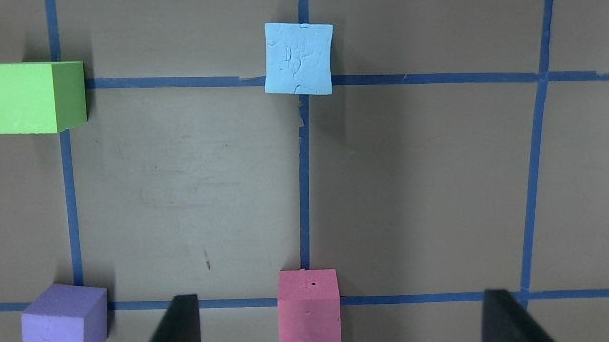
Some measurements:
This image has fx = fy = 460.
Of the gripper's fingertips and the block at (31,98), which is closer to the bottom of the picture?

The gripper's fingertips are nearer the bottom of the picture than the block at (31,98).

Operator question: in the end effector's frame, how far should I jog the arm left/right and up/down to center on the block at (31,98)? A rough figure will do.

Move the gripper 24 cm to the left and 6 cm up.

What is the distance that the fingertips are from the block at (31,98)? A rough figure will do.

I'd put it at 35 cm.

